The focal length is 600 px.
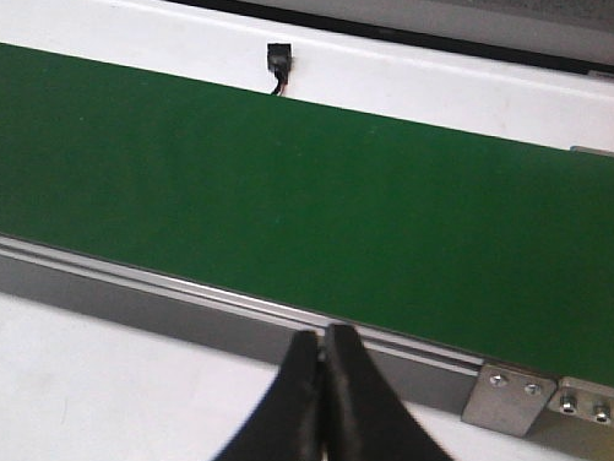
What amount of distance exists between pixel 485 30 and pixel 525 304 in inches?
11.98

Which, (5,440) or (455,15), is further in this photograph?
(455,15)

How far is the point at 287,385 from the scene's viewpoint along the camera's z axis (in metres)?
0.09

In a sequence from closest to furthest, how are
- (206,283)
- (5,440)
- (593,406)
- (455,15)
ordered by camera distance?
(593,406) < (206,283) < (5,440) < (455,15)

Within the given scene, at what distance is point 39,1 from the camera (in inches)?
23.24

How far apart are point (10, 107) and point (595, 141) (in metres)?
0.42

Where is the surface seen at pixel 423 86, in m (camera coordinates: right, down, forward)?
(0.098, -0.121, 0.502)

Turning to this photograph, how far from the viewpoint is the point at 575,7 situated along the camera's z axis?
1.487 feet

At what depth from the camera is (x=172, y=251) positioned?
0.32 m

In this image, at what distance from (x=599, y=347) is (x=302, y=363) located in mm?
230

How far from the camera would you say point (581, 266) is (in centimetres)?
30.7

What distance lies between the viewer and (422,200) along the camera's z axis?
1.105ft

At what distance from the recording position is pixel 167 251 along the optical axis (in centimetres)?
32.0

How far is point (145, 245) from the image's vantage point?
0.32m

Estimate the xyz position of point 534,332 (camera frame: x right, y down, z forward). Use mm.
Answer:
(107, 48, 285)

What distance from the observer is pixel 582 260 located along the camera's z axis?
31.0 cm

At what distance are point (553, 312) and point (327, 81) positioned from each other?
11.46 inches

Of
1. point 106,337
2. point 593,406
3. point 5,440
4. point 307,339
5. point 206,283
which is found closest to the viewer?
point 307,339

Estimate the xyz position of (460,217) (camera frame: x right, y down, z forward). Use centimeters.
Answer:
(8.4, -0.7, 32.9)

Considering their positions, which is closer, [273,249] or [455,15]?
[273,249]

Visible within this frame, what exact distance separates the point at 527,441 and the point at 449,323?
9.0 cm

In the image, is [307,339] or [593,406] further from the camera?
[593,406]

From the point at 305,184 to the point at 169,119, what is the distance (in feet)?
0.34
